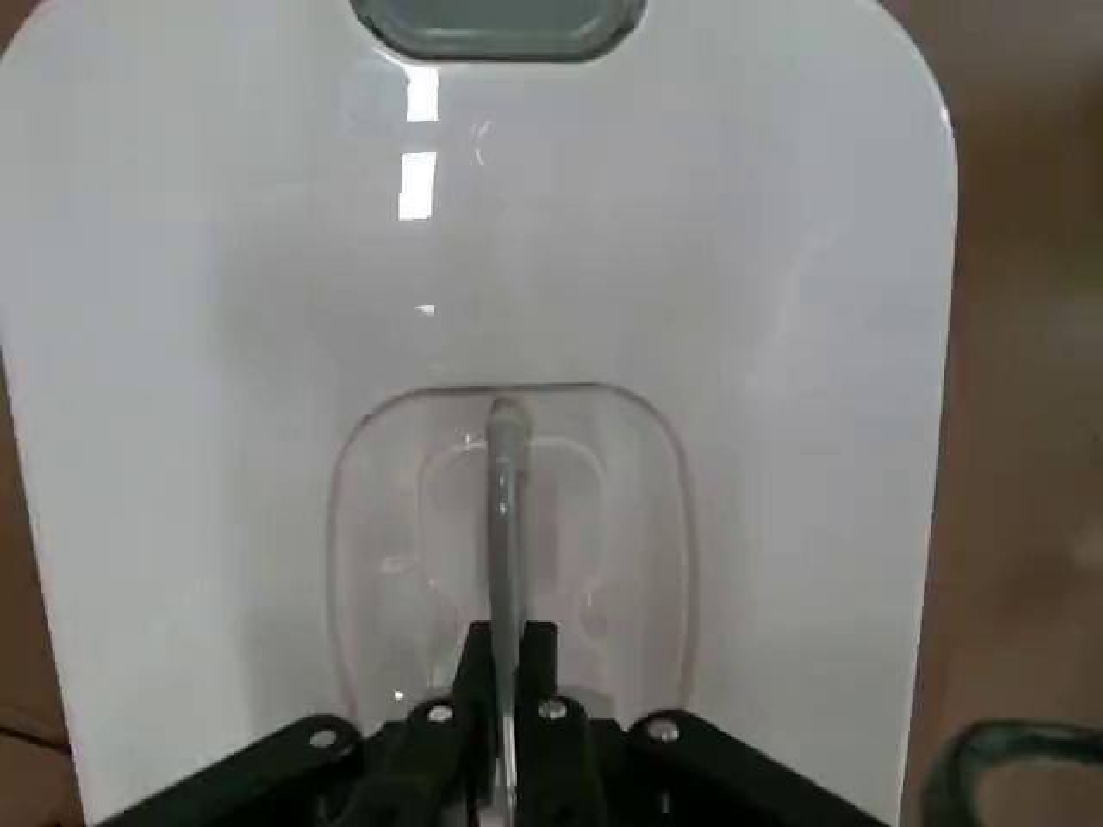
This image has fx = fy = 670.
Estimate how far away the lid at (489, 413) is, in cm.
15.9
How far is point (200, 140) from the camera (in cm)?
14.0
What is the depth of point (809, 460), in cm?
16.9
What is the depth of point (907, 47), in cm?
15.1
